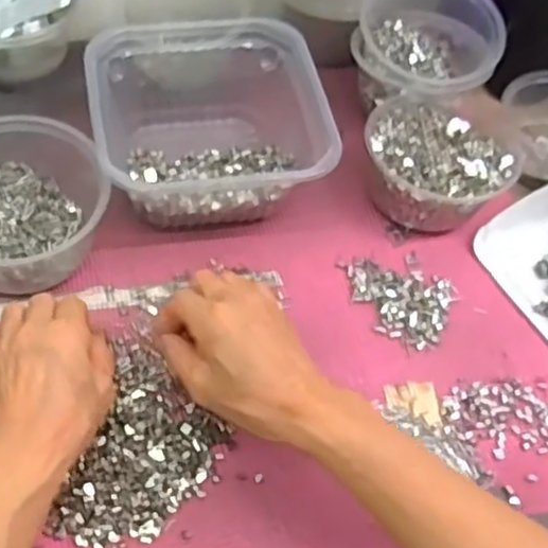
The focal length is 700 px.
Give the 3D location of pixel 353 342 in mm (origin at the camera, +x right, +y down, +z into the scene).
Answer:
(56, 51, 520)

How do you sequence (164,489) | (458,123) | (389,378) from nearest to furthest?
(164,489)
(389,378)
(458,123)

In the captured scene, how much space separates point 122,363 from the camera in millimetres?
477

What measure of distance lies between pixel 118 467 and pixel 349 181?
11.83 inches

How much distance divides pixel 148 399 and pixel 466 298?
9.96 inches

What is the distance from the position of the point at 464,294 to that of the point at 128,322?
0.832ft

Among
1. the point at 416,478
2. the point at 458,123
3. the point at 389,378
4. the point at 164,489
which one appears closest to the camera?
the point at 416,478

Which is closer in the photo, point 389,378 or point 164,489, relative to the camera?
point 164,489

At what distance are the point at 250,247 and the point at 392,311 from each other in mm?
118

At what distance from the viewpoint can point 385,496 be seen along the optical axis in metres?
0.363

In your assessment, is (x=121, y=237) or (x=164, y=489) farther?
(x=121, y=237)

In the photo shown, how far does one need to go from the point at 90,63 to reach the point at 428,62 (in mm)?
288

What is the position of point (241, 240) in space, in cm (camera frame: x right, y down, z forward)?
(-2.7, -2.5, 56.0)

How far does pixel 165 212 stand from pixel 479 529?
30.8 cm

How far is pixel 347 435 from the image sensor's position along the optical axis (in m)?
0.375

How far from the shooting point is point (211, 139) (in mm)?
627

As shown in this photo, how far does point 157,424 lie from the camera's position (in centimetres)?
44.4

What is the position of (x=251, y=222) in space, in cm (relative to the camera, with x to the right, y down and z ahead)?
(-1.9, -4.0, 56.6)

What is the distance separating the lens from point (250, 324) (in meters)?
0.400

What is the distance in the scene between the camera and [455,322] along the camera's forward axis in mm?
542

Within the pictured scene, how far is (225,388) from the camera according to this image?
1.281 feet

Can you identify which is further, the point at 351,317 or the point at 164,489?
the point at 351,317

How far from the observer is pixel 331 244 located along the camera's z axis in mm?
569
